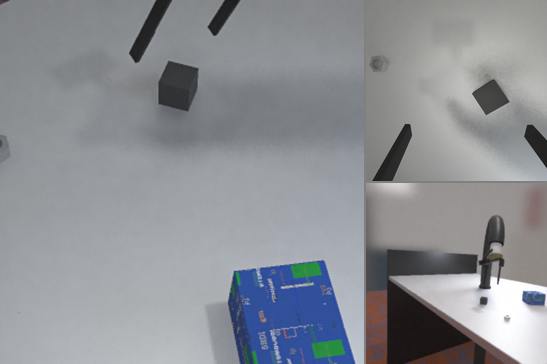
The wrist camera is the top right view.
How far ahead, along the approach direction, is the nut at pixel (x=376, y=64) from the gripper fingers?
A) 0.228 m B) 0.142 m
B
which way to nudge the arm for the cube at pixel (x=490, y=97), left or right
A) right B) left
A
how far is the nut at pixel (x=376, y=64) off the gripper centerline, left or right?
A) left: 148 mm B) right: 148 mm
A
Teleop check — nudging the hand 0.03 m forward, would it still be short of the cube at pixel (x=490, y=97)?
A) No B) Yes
B
